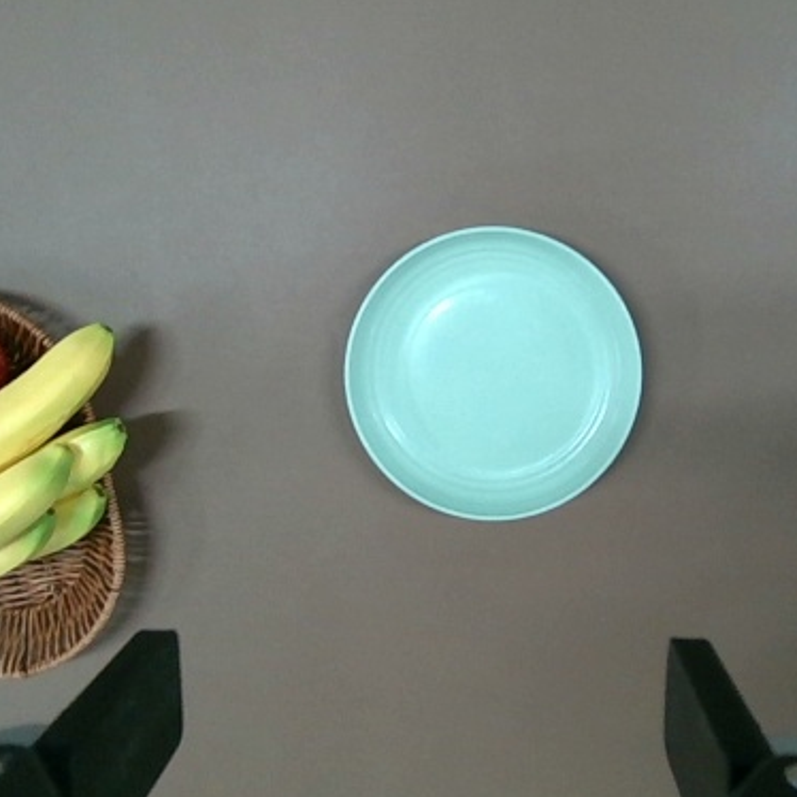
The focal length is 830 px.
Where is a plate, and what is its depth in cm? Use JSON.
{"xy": [493, 367], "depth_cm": 57.0}
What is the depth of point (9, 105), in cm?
55.6
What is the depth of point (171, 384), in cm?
58.3
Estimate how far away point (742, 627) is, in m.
0.597
